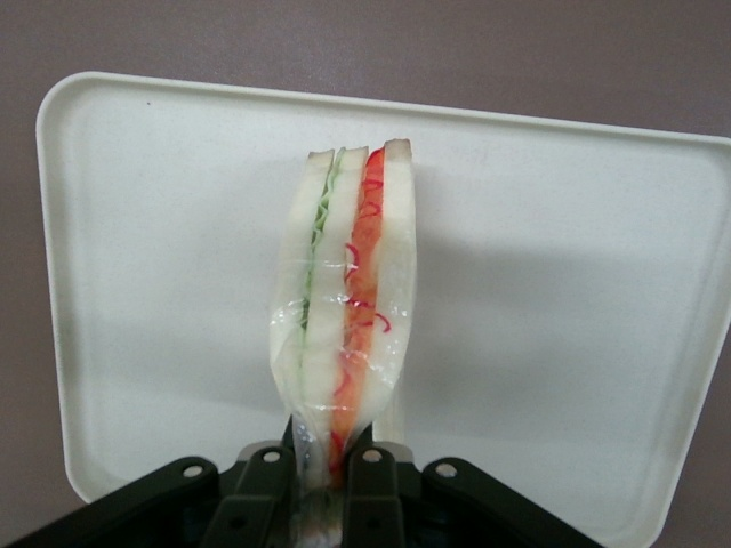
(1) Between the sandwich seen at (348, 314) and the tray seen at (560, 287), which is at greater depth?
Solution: The tray, by depth.
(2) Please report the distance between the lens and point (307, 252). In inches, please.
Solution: Estimated at 6.1 in.
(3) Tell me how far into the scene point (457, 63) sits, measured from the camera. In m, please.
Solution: Maybe 0.225 m.
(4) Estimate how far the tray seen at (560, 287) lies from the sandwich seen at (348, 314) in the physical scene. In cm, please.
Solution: approx 16.0 cm
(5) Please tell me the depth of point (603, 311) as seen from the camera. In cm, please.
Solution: Close to 25.4 cm.
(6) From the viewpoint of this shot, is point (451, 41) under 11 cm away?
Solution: No.
